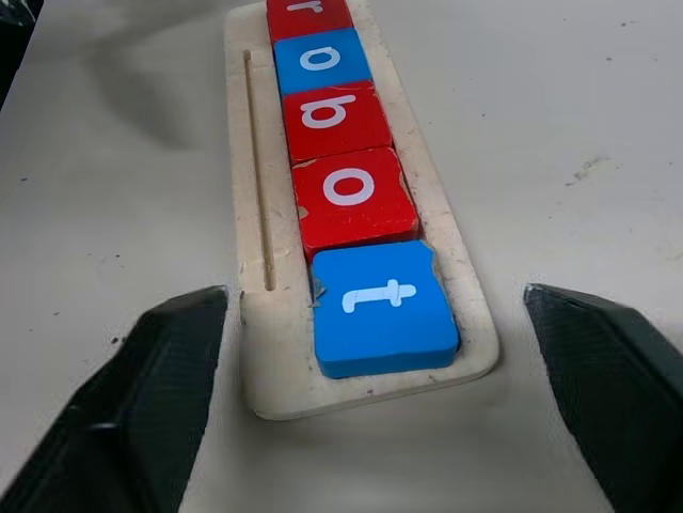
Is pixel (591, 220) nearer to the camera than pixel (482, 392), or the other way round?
Pixel (482, 392).
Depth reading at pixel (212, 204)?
Approximately 133 mm.
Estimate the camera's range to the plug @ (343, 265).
Not in view.
